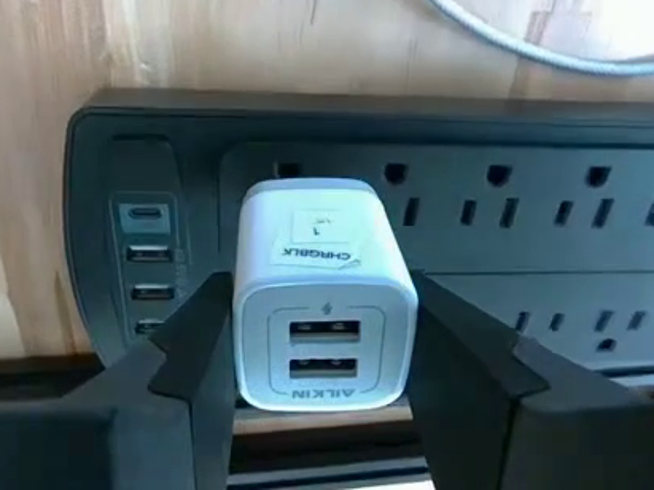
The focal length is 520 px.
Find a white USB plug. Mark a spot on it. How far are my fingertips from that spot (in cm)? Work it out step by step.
Where the fingertips would meet: at (323, 297), depth ≈ 10.9 cm
White USB plug: at (323, 287), depth ≈ 8.3 cm
Forward = object depth - fingertip depth = 8.3 - 10.9 = -2.6 cm
Right of the fingertips ≈ -0.2 cm
Down from the fingertips ≈ -0.6 cm
Straight-line distance = √(forward² + right² + down²) = √((-2.6)² + (-0.2)² + (-0.6)²) = 2.7 cm
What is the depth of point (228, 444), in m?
0.083
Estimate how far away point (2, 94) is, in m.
0.153
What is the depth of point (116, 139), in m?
0.135
